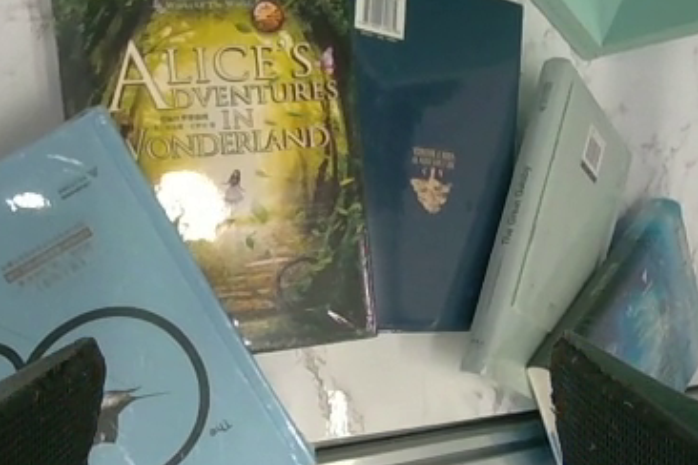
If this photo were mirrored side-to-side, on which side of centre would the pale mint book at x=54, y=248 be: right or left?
right
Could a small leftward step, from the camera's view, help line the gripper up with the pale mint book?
yes
